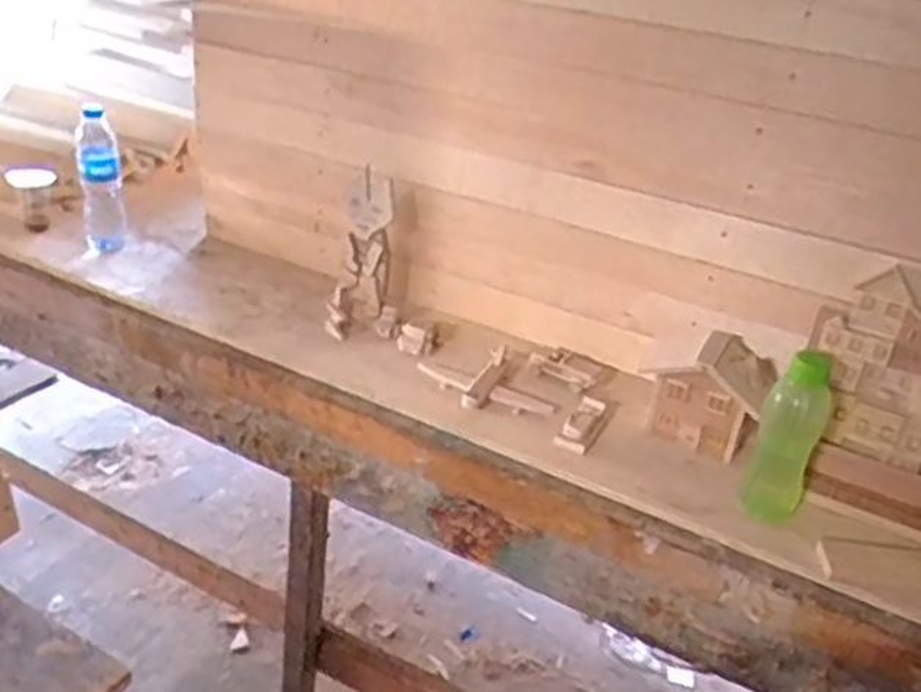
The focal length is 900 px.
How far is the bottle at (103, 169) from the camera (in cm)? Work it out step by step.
Edges: (89, 102), (108, 252)
True size ≈ 24.7 cm
Size in pixels = sqrt((108 - 89)^2 + (252 - 102)^2) = 151 px
Depth = focal length * true size / size in pixels = 900 * 24.7 / 151 = 147.2 cm
